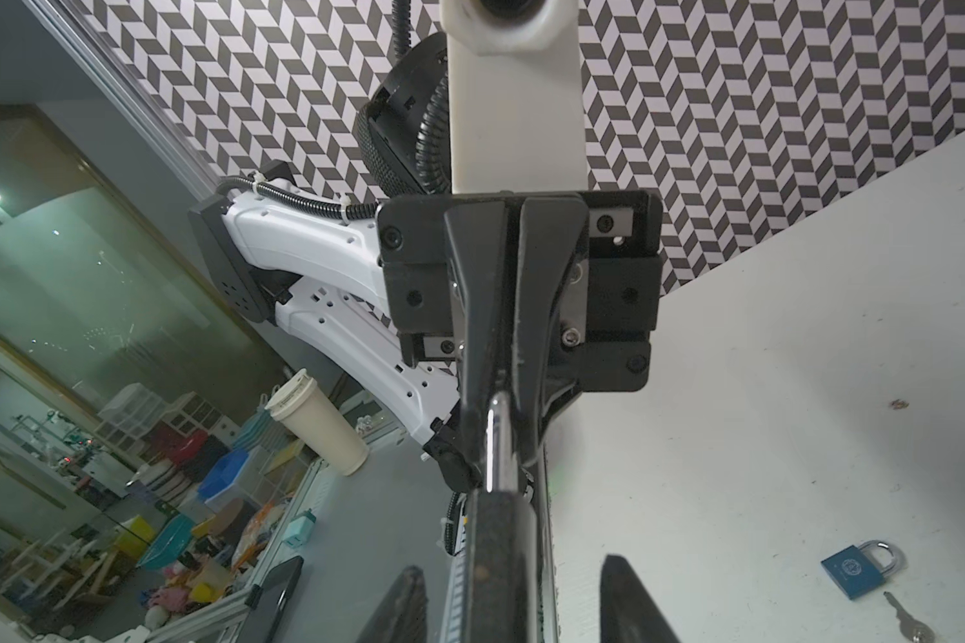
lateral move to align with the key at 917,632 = Right: 0.24 m.
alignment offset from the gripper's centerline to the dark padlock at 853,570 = Right: 0.23 m, down: 0.16 m.
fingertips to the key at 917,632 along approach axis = 0.09 m.
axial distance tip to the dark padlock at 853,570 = 0.13 m.
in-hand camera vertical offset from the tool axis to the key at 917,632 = Down: 0.16 m.
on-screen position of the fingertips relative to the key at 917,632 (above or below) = Above.
